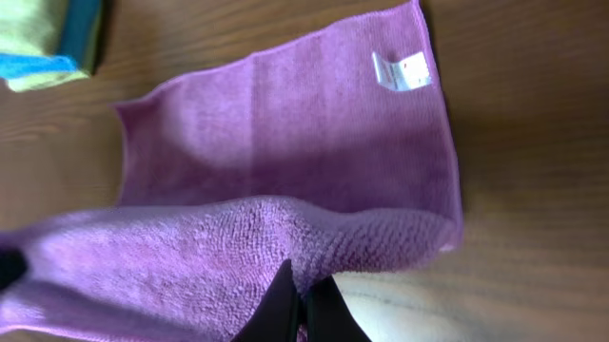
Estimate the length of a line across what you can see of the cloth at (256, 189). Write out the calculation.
True size ≈ 29.1 cm
Opposite edges: (28, 269), (447, 124)
Size in pixels = √((447 - 28)² + (269 - 124)²) = 443 px
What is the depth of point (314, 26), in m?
0.233
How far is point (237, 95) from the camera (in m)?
0.260
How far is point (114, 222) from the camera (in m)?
0.199
